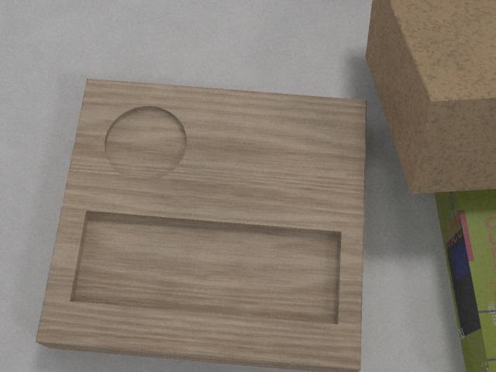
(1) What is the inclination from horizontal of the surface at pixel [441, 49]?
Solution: roughly 24°
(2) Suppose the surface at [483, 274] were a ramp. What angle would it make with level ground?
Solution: roughly 0°
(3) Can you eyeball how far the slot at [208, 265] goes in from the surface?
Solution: roughly 6 millimetres
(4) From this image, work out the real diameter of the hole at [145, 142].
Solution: roughly 37 millimetres
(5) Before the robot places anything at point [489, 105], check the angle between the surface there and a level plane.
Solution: roughly 66°
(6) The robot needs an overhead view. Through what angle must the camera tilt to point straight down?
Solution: roughly 21°
